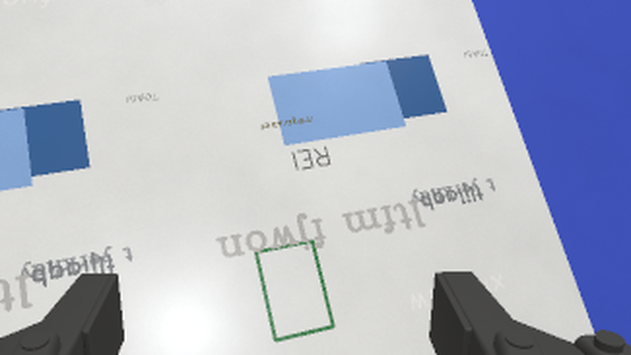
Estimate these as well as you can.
The spot at (420, 94) appears at a camera distance of 23.6 cm.
In camera coordinates, the spot at (470, 247) has a depth of 22.2 cm.
For the spot at (480, 74) versus the spot at (239, 255), the deeper object is the spot at (480, 74).
Weighing the spot at (389, 51) against the spot at (342, 321) for camera distance, the nearer is the spot at (342, 321).
The estimated depth of the spot at (253, 123) from the camera is 21.5 cm.
The spot at (389, 51) and the spot at (480, 74) sit about 4.0 cm from each other.
